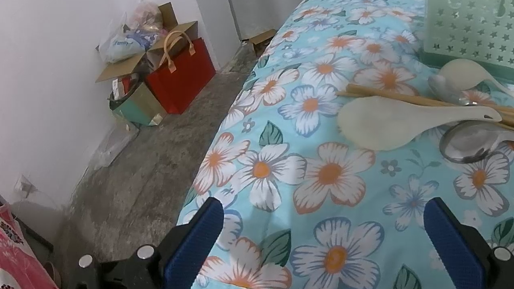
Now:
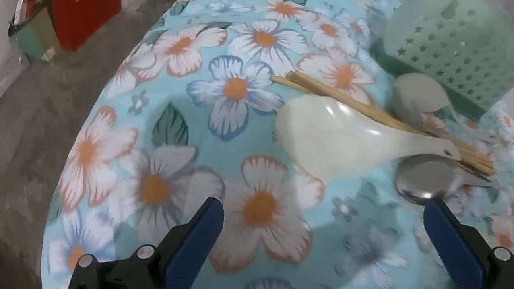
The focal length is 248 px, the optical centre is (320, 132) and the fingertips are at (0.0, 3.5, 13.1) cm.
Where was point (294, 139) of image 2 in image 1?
[352, 128]
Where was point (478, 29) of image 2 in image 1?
[487, 3]
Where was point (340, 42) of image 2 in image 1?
[384, 54]
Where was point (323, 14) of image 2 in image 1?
[370, 37]
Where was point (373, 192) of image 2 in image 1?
[417, 156]
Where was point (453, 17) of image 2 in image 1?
[461, 2]
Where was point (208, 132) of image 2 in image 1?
[295, 133]
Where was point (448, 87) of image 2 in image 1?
[488, 63]
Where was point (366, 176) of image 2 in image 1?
[410, 145]
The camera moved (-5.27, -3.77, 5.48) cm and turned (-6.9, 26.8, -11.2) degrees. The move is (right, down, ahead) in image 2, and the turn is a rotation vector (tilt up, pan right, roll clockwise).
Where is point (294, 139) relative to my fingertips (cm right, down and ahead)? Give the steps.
In image 1: (352, 128)
Lens distortion: small
Corrected for the turn = (352, 128) rotated by (6.9, -26.8, 11.2) degrees = (236, 91)
Shift in x = 236 − 294 = -58 px
Pixels from centre = 236 − 320 = -84 px
Depth = (focal length × move right − pixels from centre × move ahead) ÷ shift = (248 × (-5.27) − (-84) × 5.48) ÷ (-58) = (-1306.96 − (-460.32)) ÷ (-58) = -846.64 ÷ (-58) = 14.6 cm
Right of the camera = (x − centre x) × depth ÷ focal length = (294 − 320) × 14.6 ÷ 248 = -1.5 cm
Down from the camera = (y − centre y) × depth ÷ focal length = (139 − 132) × 14.6 ÷ 248 = 0.4 cm
From the fingertips = (right, down, depth) − fingertips = (-1.5, 0.4, 14.6) − (0.0, 3.5, 13.1) = (-1.5, -3.1, 1.5) cm
Is that point where the fingertips would close? no
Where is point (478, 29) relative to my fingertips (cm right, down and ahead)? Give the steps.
In image 1: (487, 3)
Lens distortion: too large to triangulate
Depth ≈ 19.5 cm
Right of the camera ≈ 15.9 cm
Down from the camera ≈ -10.4 cm
From the fingertips = (right, down, depth) − fingertips = (15.9, -10.4, 19.5) − (0.0, 3.5, 13.1) = (15.9, -13.9, 6.4) cm
Is that point where the fingertips would close? no
